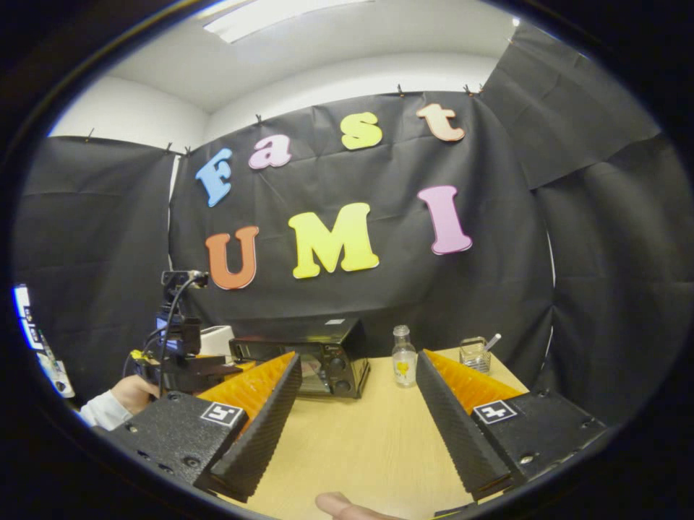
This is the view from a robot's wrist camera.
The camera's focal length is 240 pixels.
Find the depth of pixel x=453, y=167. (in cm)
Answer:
83.4 cm
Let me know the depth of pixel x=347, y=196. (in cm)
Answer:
93.3 cm
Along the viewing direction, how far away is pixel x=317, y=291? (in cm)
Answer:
93.0 cm
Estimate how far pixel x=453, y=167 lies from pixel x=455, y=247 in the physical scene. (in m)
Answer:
0.388 m
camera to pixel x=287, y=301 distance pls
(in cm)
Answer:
95.5 cm
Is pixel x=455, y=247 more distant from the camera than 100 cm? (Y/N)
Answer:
N
